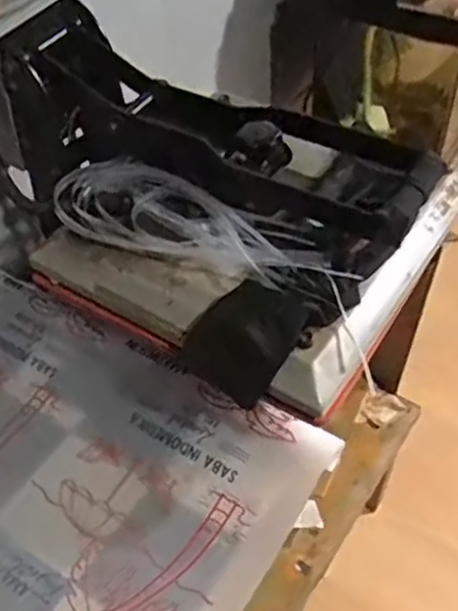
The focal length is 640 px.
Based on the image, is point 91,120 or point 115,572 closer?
point 115,572

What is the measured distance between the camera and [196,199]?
2.455 ft

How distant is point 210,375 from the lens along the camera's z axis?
2.123 feet

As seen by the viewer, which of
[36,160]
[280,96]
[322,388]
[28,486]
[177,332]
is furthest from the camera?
[280,96]

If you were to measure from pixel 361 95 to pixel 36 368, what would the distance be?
3.363ft

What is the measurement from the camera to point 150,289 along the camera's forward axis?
691mm

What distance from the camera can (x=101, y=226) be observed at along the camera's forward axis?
0.719 metres

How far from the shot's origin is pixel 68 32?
30.90 inches

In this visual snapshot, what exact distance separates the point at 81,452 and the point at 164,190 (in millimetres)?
327

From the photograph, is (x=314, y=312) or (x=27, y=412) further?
(x=27, y=412)

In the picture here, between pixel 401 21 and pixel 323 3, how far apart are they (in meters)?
0.203

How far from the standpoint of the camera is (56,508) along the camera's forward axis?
0.721 meters

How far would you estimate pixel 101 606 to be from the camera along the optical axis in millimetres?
646

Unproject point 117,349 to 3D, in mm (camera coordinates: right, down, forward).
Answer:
(-144, 57, 828)

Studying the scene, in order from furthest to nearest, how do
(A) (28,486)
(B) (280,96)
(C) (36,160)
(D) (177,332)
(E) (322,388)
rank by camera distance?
(B) (280,96) → (C) (36,160) → (A) (28,486) → (D) (177,332) → (E) (322,388)

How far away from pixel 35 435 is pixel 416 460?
4.604ft

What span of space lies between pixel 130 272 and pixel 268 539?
0.327 metres

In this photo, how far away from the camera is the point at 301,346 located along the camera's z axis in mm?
613

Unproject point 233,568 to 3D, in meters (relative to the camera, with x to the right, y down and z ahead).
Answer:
(0.005, 0.280, 0.667)

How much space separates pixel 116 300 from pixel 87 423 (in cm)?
18.0

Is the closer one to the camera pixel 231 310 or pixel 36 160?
pixel 231 310

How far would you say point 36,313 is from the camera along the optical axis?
0.891 meters

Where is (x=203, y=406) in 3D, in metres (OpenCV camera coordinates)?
(-0.030, 0.120, 0.757)
